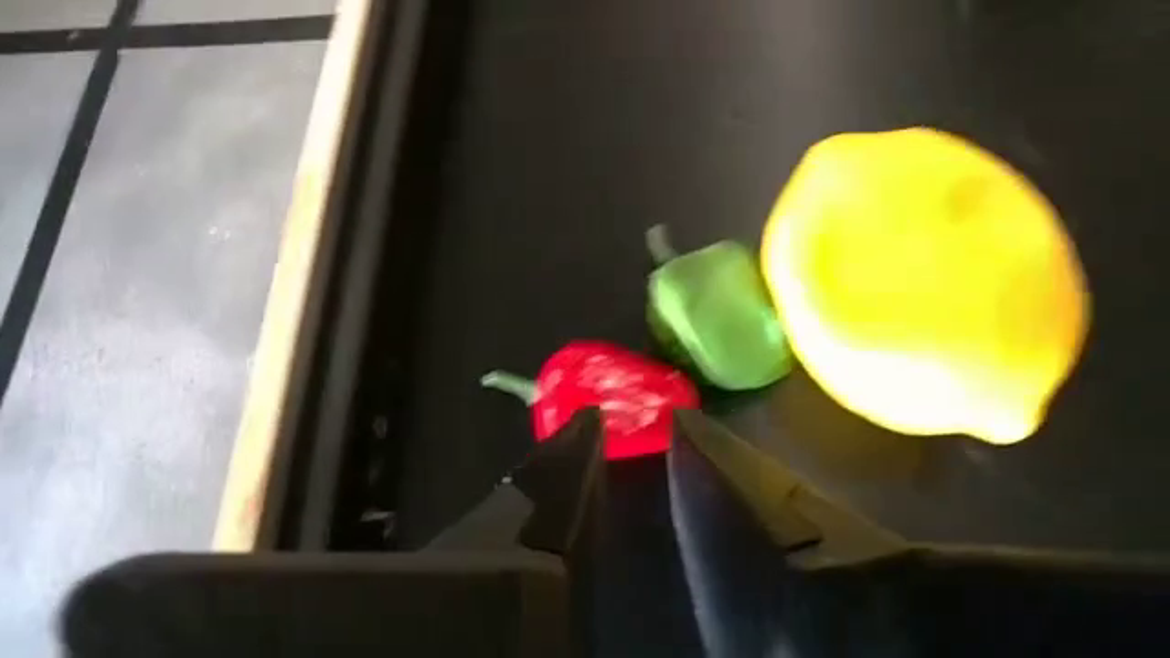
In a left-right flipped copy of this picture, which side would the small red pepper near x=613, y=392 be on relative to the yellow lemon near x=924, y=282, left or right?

right

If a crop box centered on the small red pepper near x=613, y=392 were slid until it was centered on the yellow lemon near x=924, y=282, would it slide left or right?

right

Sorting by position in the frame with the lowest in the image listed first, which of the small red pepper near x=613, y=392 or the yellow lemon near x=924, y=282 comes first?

the small red pepper

